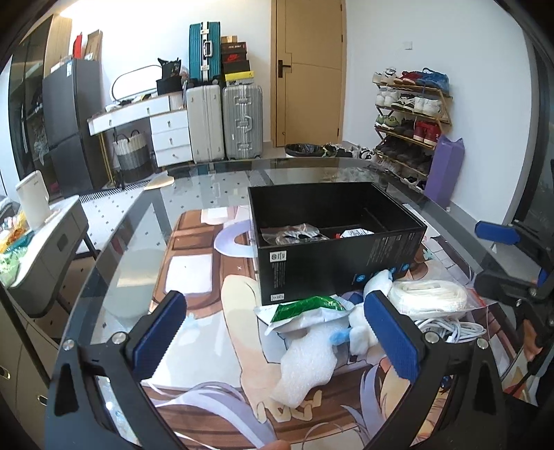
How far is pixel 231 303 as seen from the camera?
0.200 meters

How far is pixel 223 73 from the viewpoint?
144.1 centimetres

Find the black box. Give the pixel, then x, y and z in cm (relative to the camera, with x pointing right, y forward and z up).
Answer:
(338, 239), at (5.0, 16.4, -0.7)

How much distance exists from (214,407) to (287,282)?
0.125 m

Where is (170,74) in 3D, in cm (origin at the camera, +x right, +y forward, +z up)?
(-87.8, 125.8, 130.2)

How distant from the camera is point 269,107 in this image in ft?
6.786

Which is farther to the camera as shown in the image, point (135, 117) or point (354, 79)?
point (354, 79)

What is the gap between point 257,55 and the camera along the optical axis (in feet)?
5.463

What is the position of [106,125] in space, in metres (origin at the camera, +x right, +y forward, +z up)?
(-1.499, 1.262, 0.928)

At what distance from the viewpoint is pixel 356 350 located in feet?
0.442

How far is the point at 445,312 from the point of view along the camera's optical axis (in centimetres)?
11.9

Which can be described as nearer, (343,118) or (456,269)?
(456,269)

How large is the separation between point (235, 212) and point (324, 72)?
248.5 centimetres

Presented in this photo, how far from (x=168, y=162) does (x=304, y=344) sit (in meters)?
1.971

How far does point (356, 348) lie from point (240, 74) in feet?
6.601

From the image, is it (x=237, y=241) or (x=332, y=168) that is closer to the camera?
(x=237, y=241)

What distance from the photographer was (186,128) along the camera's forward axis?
1.563 meters

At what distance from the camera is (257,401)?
0.122m
